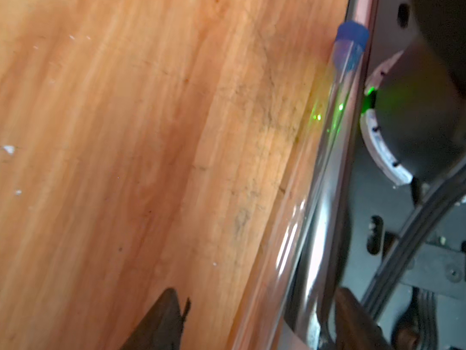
Compared with the jaws, the test tube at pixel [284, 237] is off to the right.
The estimated depth of the test tube from the camera is 13 cm.
